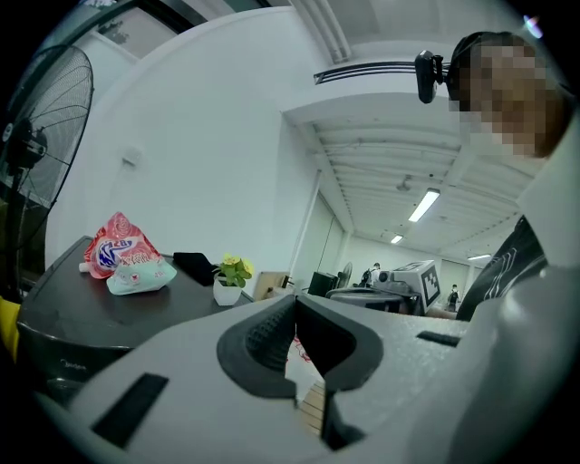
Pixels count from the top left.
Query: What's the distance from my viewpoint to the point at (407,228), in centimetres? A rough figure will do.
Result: 335
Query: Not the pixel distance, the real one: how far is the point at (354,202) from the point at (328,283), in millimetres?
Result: 2160
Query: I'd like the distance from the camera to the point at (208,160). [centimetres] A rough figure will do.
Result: 80
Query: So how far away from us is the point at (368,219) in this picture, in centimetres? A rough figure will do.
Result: 398
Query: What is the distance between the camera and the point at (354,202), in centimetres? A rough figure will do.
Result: 330
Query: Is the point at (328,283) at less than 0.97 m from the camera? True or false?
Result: False.
